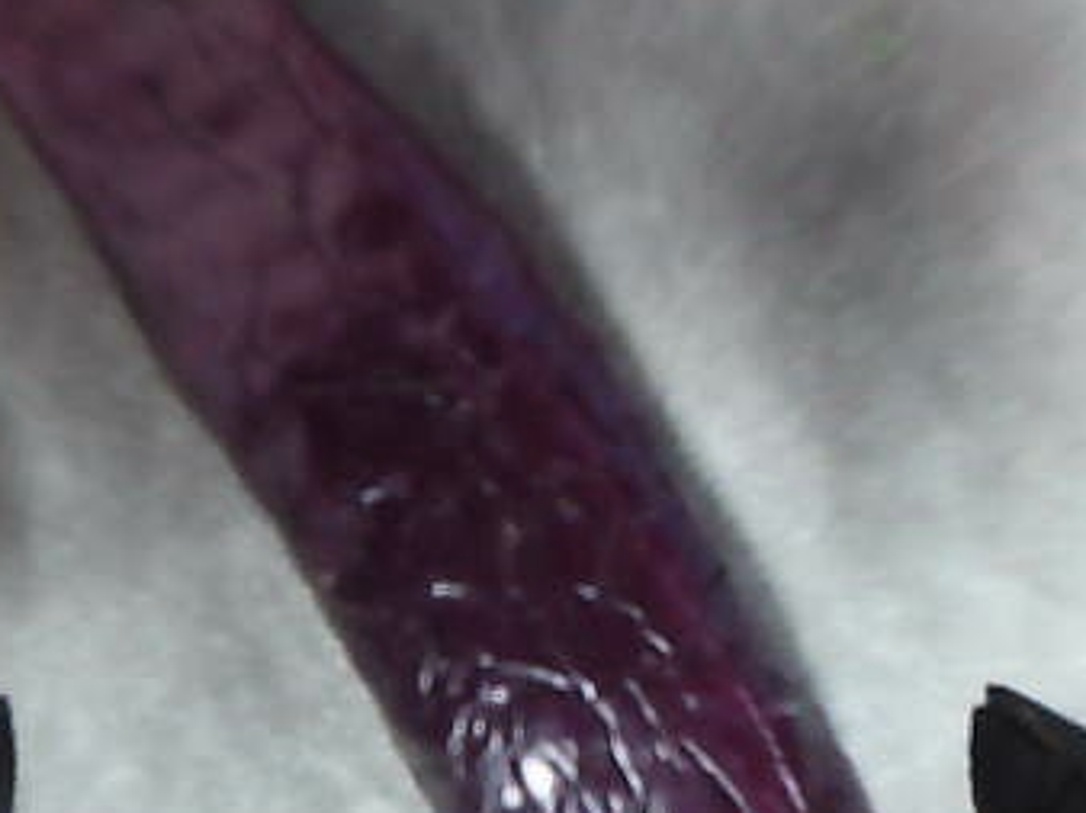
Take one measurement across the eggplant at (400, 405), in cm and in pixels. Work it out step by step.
True size ≈ 3.3 cm
Endpoints: (255, 493), (566, 306)
Size in the image = √((566 − 255)² + (493 − 306)²) = 363 px
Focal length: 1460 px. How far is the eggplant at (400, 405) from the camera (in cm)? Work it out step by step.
Depth = focal length × true size / size in the image = 1460 × 3.3 / 363 = 13.3 cm
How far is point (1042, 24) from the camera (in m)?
0.15
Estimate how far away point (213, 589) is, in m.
0.15
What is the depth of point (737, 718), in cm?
13.1
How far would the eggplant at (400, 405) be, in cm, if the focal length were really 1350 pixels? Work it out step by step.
Depth = focal length × true size / size in the image = 1350 × 3.3 / 363 = 12.3 cm
